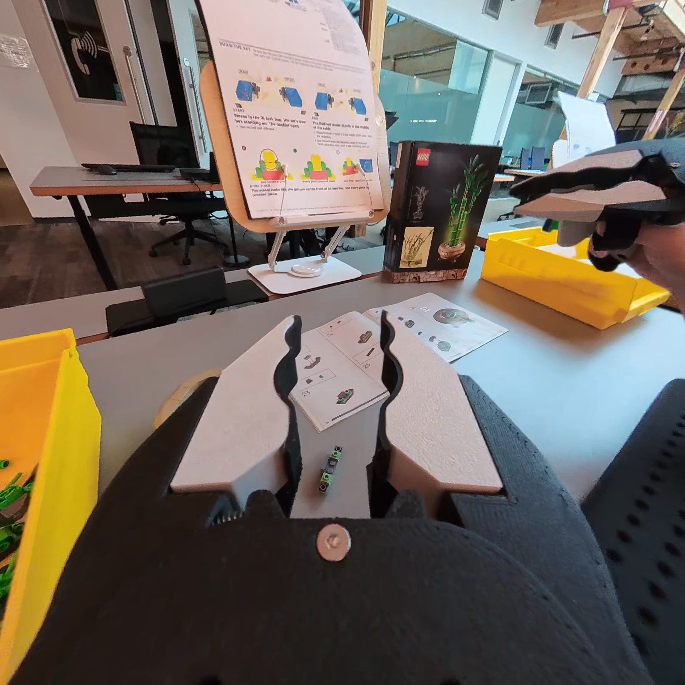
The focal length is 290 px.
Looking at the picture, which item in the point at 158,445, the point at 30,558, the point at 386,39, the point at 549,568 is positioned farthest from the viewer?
the point at 386,39

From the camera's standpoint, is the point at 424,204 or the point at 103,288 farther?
the point at 103,288

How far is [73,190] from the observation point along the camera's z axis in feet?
3.843

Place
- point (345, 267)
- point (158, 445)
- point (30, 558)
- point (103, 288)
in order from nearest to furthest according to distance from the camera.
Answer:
1. point (158, 445)
2. point (30, 558)
3. point (345, 267)
4. point (103, 288)

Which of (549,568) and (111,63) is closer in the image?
(549,568)

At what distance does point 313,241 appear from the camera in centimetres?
251.2

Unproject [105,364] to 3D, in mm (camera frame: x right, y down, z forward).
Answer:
(-307, 28, 372)

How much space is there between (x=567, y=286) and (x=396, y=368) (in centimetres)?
60.9

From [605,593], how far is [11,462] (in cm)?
40.0

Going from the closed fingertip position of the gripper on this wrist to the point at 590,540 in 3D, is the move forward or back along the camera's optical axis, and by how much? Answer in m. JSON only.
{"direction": "back", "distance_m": 0.099}

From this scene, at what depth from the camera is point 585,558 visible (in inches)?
2.02

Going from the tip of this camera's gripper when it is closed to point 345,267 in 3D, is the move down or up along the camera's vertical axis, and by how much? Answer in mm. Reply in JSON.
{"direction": "up", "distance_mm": 168}

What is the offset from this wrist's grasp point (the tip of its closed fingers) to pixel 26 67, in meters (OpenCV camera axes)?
(-2.966, -2.570, 2.546)

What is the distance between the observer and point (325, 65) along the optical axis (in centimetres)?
48.4

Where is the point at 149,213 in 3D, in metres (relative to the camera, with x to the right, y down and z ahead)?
(-0.941, -0.629, 1.403)

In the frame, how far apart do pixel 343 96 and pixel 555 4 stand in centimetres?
758.8

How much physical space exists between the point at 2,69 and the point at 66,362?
4.535m

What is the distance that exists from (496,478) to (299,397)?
29.5 cm

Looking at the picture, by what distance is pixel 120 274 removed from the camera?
89.53 inches

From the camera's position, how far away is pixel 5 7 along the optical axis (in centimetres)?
249.7

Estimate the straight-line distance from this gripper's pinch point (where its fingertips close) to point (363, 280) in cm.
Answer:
51.1

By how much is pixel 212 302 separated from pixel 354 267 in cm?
34.7

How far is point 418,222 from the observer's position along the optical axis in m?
0.579

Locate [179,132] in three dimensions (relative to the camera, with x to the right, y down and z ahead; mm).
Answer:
(-1391, -1793, 2450)

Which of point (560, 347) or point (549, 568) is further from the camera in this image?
point (560, 347)

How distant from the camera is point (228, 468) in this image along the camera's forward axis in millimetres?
67

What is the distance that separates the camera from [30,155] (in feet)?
9.740
